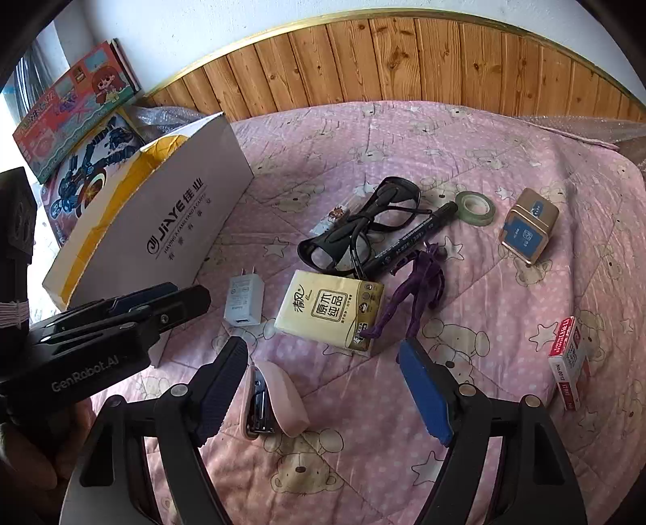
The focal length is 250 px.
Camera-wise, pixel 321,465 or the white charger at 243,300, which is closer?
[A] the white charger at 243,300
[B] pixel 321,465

[B] pixel 321,465

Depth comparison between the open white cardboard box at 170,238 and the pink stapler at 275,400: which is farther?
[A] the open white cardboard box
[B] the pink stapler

[A] the open white cardboard box

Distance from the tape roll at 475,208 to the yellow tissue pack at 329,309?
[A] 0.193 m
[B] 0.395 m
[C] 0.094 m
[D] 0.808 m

[A] 0.193 m

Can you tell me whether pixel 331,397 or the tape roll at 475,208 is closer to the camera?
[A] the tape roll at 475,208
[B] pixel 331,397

[B] pixel 331,397

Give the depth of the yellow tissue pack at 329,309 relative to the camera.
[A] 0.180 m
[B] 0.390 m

[A] 0.180 m

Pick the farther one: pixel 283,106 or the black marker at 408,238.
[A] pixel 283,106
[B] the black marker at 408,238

[A] pixel 283,106

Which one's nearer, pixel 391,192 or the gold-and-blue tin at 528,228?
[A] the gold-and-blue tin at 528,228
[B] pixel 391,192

[A] the gold-and-blue tin at 528,228

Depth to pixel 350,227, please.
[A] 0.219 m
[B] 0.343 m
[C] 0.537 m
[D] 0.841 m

[A] 0.219 m

